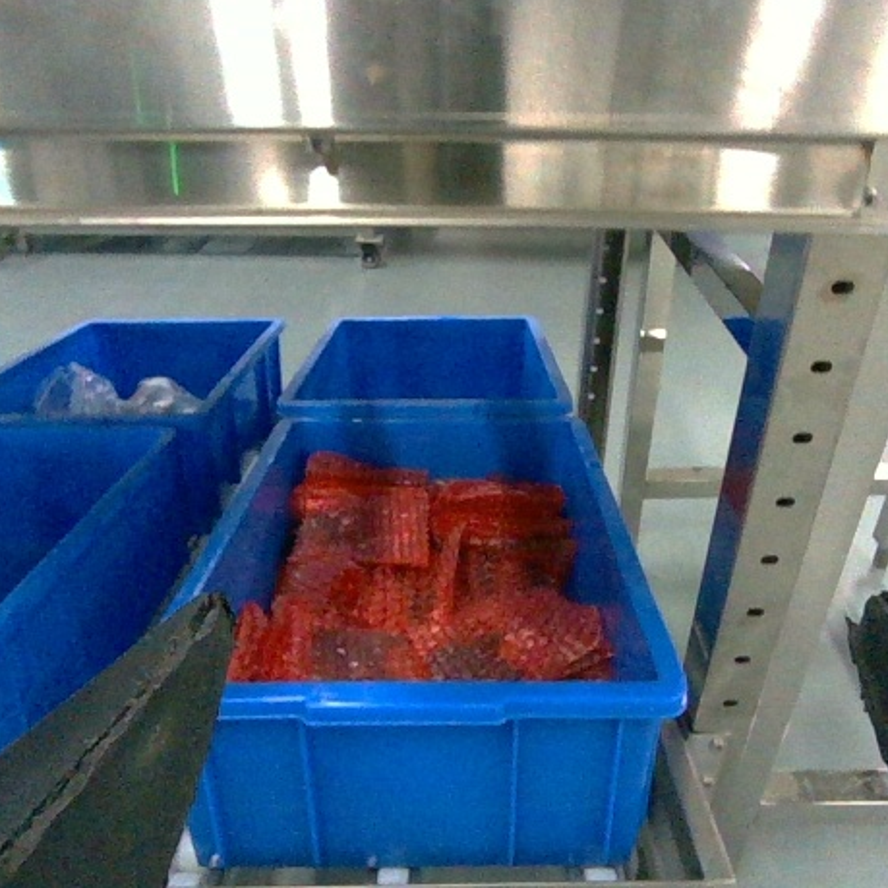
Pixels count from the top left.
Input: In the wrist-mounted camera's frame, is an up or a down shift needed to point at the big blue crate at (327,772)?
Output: Move the hand down.
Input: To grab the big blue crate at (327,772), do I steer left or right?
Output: Left for the big blue crate at (327,772).
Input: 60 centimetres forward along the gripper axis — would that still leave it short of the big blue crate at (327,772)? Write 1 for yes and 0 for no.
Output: 0
